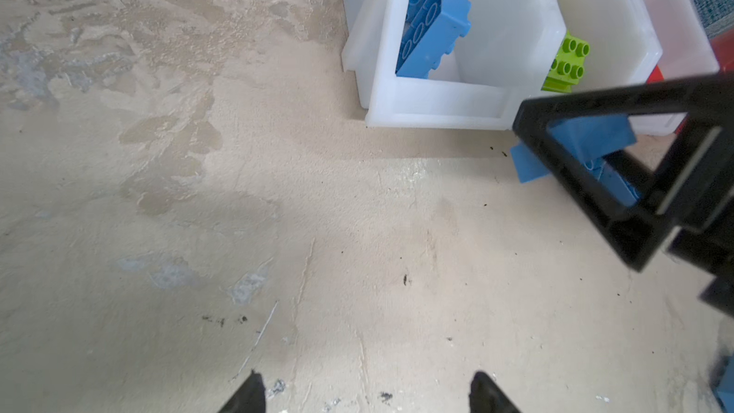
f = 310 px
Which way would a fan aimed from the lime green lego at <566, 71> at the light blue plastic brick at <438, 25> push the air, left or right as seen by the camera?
left

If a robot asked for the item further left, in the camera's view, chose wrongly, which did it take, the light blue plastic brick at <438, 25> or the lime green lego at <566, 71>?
the lime green lego

